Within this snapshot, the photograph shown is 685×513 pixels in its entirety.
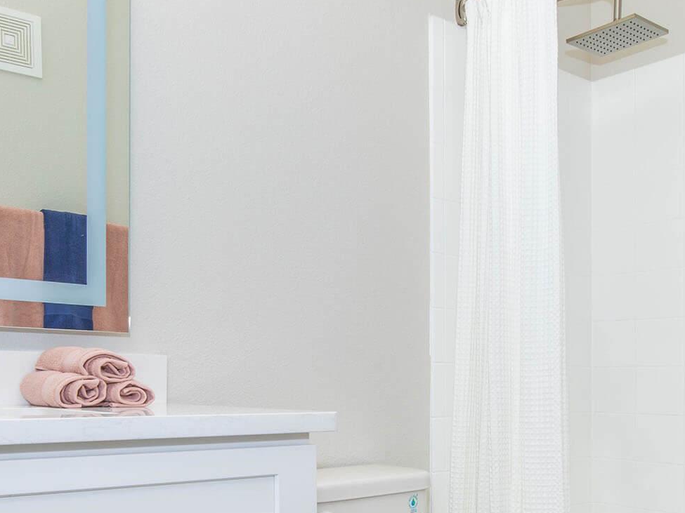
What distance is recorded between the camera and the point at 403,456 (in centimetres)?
212

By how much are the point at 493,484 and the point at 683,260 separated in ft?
3.18

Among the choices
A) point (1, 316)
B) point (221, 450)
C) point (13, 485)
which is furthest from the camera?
point (1, 316)

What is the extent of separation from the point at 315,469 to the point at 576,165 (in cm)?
175

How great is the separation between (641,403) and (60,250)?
1.78m

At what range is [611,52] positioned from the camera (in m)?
2.46

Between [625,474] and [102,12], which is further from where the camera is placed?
[625,474]

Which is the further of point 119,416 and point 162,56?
point 162,56

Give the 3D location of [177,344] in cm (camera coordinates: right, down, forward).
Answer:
(-34, 18, 173)

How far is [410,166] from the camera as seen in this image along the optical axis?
2246 mm

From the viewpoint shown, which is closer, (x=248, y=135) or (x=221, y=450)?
(x=221, y=450)

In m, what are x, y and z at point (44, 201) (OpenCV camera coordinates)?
(-0.56, -0.10, 1.56)

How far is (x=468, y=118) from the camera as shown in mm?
2220

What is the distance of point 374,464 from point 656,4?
1654mm

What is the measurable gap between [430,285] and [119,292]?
0.90 m

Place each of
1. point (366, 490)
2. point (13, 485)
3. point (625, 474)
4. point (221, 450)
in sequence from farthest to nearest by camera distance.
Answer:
1. point (625, 474)
2. point (366, 490)
3. point (221, 450)
4. point (13, 485)

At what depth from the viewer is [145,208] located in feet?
5.64

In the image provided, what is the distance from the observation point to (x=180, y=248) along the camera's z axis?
69.4 inches

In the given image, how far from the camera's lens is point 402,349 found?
2162 millimetres

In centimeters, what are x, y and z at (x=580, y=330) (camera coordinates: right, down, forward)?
(72, 24, 269)

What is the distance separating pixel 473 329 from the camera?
2.13 meters

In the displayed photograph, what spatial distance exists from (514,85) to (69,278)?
1.15m

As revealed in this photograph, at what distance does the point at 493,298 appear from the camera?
6.80 feet
